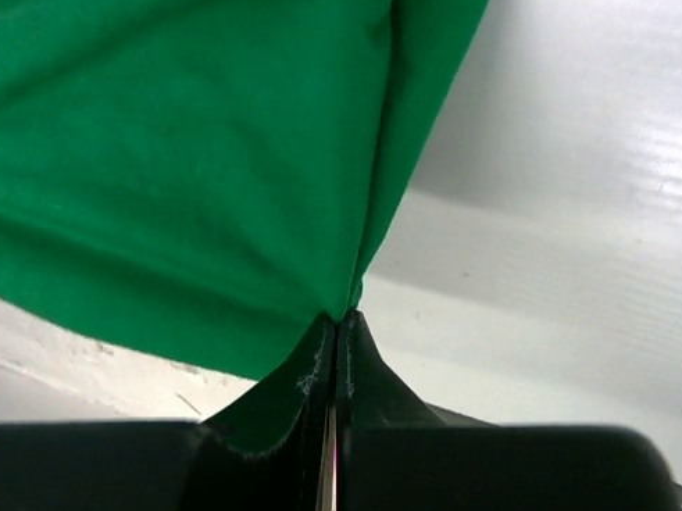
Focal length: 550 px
the depth at the spot at pixel x=122, y=167? In inches, please. No need to be exact. Number only.
Answer:
9
Tell me the distance between the camera and the spot at pixel x=118, y=411. In inches, please. No need to be exact. Number only.
Answer:
14
Which one is closer to the lens, the spot at pixel x=567, y=85 or the spot at pixel x=503, y=379, in this image?
Answer:
spot at pixel x=567, y=85
5 in — is the spot at pixel x=52, y=46 closer than that to the camera? Write 1 for yes and 0 for no.
Answer:
0
What's the range from the camera to the spot at pixel x=588, y=279? In inches, please. No need to be exact. Number only.
Answer:
8
Looking at this photo, what's the depth of the spot at pixel x=560, y=252? In inches, please. No need to be exact. Number only.
Answer:
8
